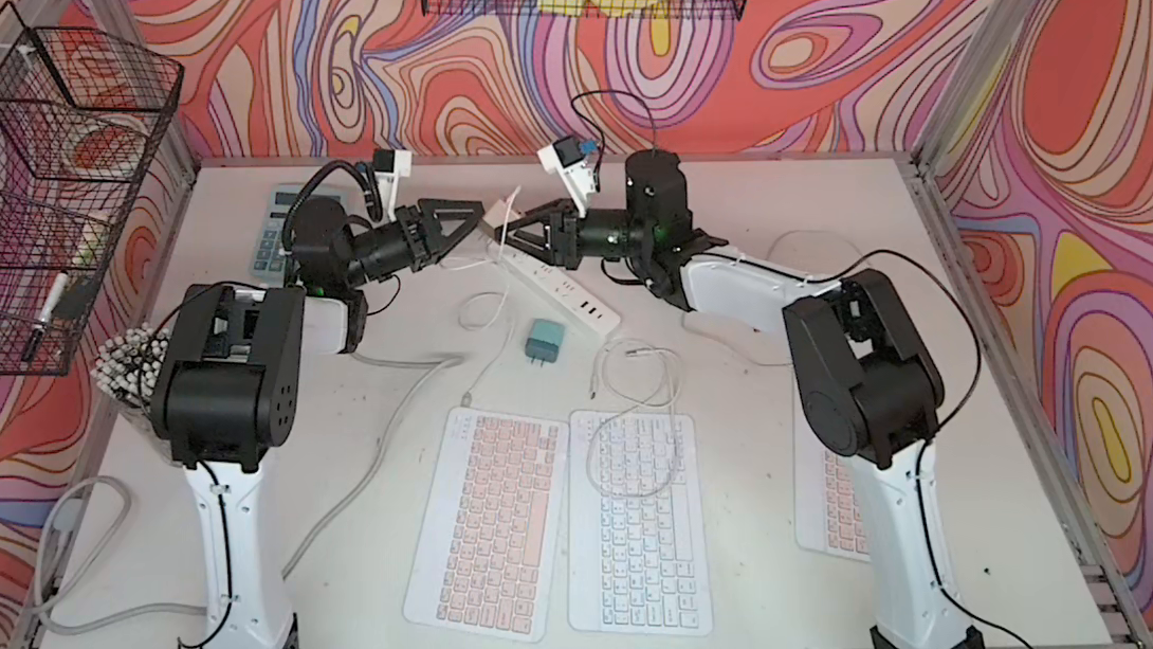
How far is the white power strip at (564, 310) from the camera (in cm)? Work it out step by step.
Physical size ≈ 14.5 cm
Edge pixels: (511, 310), (617, 310)
Size in the image = 617 − 511 = 106 px
Focal length ≈ 780 px
Distance = focal length × physical size / size in the image = 780 × 14.5 / 106 = 106.7 cm
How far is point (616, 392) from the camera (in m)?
0.973
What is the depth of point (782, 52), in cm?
113.1
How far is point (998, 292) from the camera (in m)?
1.102
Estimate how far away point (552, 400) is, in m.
0.970
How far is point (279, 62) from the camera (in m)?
1.132
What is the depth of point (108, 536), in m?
0.821
